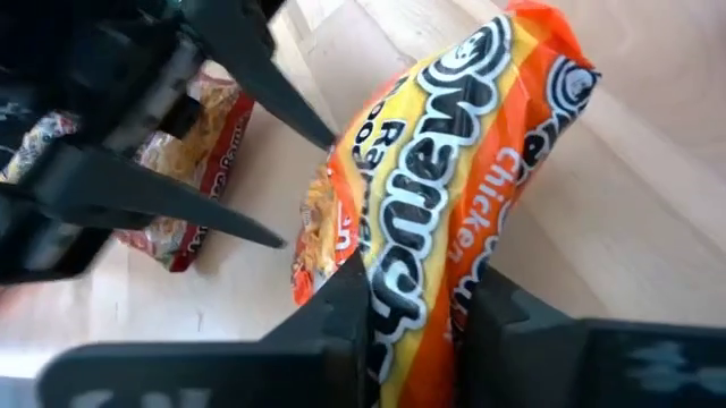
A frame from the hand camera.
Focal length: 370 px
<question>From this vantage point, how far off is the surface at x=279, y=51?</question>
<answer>The surface at x=279, y=51 sits about 244 millimetres away.</answer>
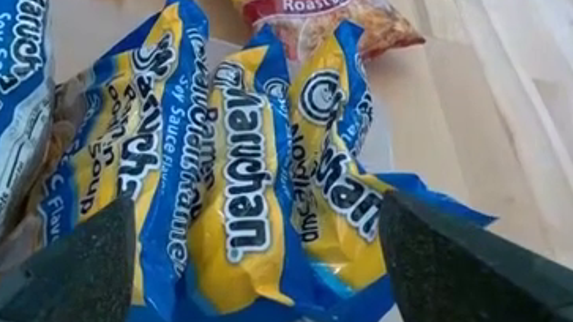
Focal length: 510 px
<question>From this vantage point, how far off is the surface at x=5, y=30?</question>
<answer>The surface at x=5, y=30 sits about 159 millimetres away.</answer>
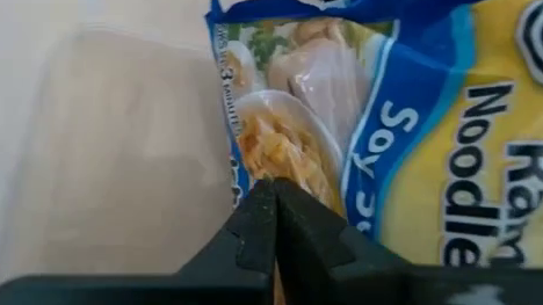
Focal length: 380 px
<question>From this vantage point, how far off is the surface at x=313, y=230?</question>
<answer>The surface at x=313, y=230 sits about 77 millimetres away.</answer>
